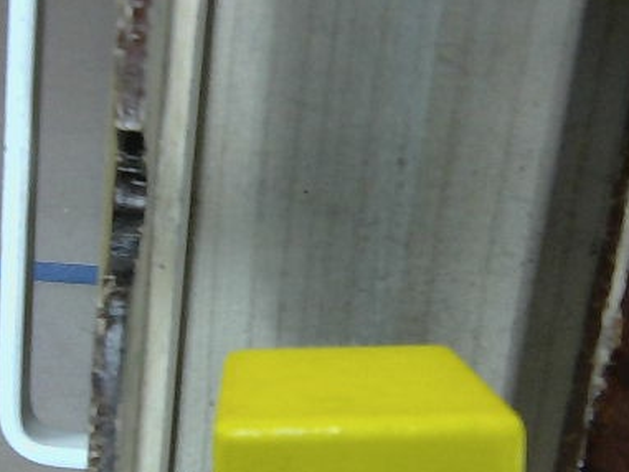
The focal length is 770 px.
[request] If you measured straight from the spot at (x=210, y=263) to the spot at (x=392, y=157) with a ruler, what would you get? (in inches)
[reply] It's about 2.9 inches.
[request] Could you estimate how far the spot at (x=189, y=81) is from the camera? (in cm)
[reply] I'd estimate 22.0 centimetres.
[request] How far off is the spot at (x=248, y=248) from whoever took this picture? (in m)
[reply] About 0.267 metres from the camera.
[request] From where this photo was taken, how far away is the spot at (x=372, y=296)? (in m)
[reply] Around 0.273 metres.
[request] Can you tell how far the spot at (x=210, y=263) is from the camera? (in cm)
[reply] I'd say 26.6 centimetres.
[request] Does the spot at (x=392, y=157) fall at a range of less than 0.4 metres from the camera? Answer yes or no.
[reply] Yes.
